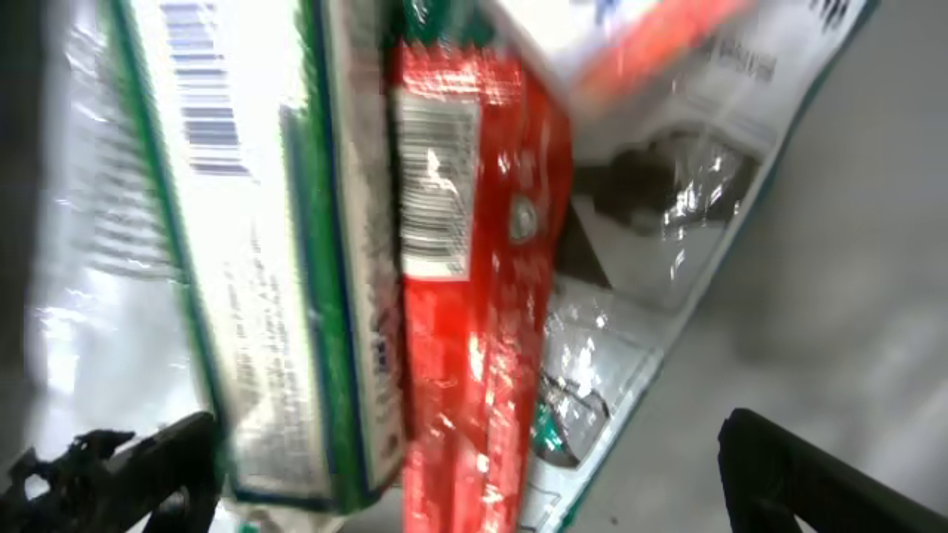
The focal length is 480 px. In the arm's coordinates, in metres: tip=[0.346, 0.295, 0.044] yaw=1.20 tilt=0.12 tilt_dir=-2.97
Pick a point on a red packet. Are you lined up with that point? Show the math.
Red packet: pixel (485, 150)
Where the gripper would land: (471, 425)
Offset right in the picture ≈ 0.001 m
Offset up in the picture ≈ 0.055 m
Picture right, in the arm's axes = (cos(yaw), sin(yaw)) = (cos(1.20), sin(1.20)) = (0.362, 0.932)
Picture up, in the arm's axes = (-sin(yaw), cos(yaw)) = (-0.932, 0.362)
Move = offset right · picture right + offset up · picture up = 0.001 · (0.362, 0.932) + 0.055 · (-0.932, 0.362) = (-0.051, 0.021) m
Target = tip + move = (0.346, 0.295) + (-0.051, 0.021) = (0.295, 0.316) m
Length of the move = √((-0.051)² + 0.021²) = 0.055 m
Lined up (within 0.02 m)? 0.055 ≥ 0.02, so no
